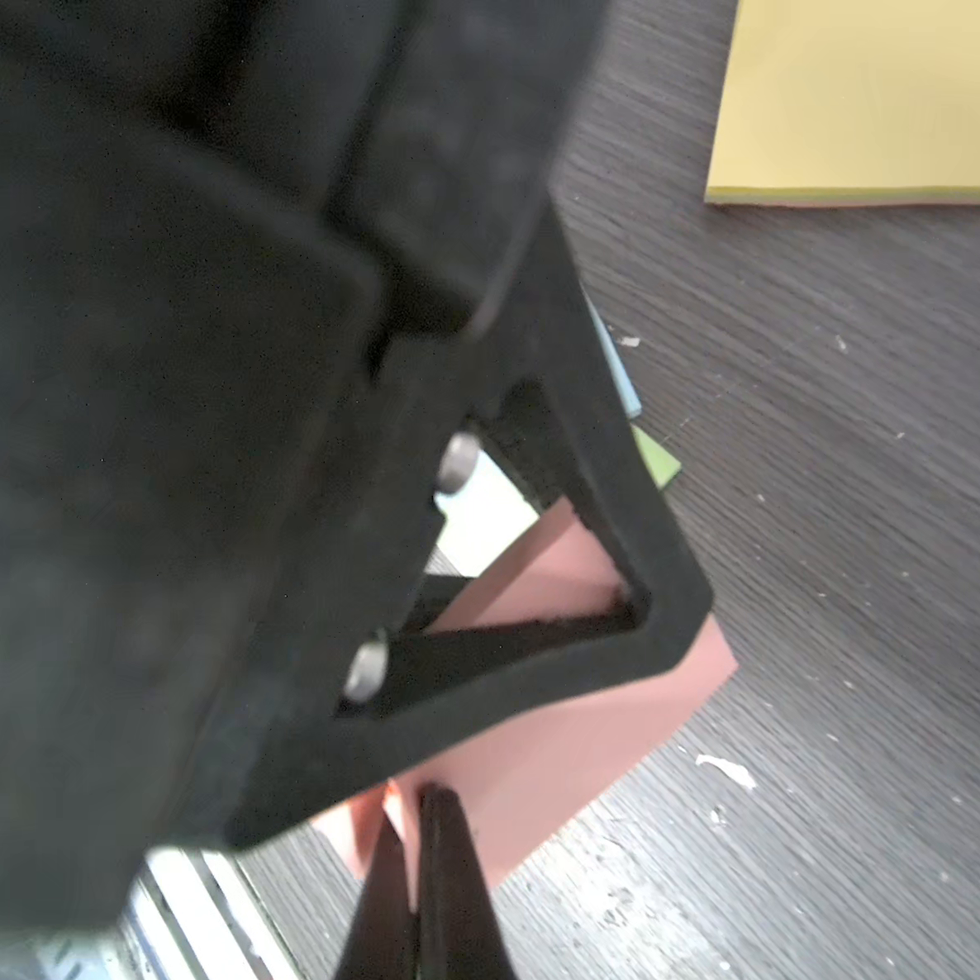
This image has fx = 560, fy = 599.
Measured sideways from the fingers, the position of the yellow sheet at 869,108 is 127 mm right.
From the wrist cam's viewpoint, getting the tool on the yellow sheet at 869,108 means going up.
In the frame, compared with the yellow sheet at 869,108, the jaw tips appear lower.
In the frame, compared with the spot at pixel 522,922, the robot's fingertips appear higher.
